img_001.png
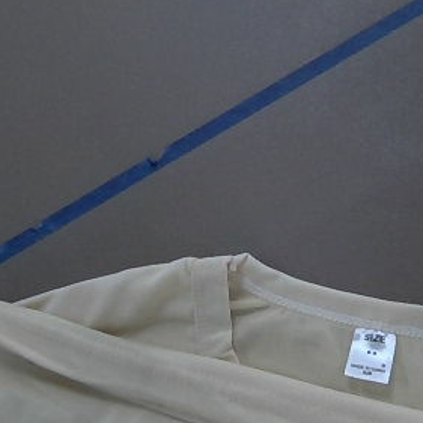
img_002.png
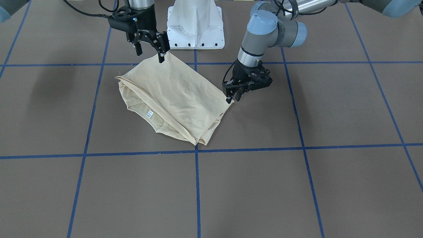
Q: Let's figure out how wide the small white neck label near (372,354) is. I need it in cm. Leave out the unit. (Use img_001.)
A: 2.1
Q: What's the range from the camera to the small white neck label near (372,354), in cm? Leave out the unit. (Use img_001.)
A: 32.9
